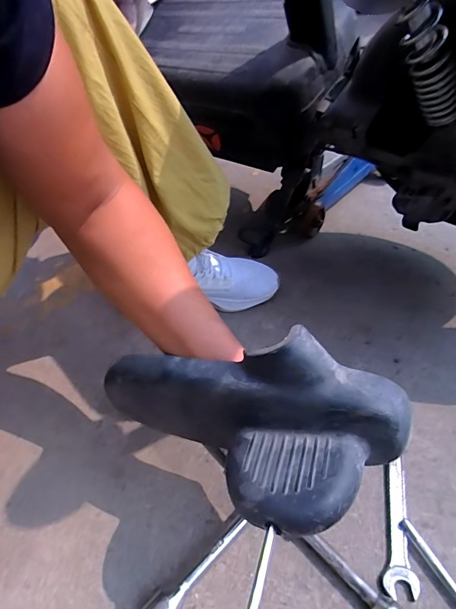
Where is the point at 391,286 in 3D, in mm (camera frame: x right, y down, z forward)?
(289, -33, 689)

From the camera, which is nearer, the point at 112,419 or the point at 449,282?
the point at 112,419

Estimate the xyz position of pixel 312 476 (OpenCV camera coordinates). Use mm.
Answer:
(61, 124, 280)

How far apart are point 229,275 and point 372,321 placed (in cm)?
24.7

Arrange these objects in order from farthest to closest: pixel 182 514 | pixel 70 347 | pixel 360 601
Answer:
1. pixel 70 347
2. pixel 182 514
3. pixel 360 601

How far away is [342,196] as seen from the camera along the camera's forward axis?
2.774 ft

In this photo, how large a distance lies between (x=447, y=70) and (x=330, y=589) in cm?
55.6

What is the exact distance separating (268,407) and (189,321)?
0.339ft

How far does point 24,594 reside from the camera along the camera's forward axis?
0.404 meters

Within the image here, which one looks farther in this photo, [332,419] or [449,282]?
[449,282]

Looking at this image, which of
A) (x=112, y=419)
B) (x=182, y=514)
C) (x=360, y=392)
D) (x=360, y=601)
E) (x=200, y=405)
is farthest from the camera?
(x=112, y=419)

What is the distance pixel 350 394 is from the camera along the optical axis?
11.56 inches

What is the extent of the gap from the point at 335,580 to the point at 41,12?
52.4 centimetres

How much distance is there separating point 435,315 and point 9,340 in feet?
2.273

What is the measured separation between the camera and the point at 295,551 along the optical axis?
424 millimetres

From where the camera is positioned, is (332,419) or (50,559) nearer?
(332,419)

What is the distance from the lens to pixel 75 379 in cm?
57.8

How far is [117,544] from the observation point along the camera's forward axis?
434 mm

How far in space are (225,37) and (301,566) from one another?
0.782 meters

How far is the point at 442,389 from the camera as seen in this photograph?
546 mm

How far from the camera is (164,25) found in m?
0.766

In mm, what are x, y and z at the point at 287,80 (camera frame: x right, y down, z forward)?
(86, -326, 567)

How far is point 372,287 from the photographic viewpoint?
69.0 cm
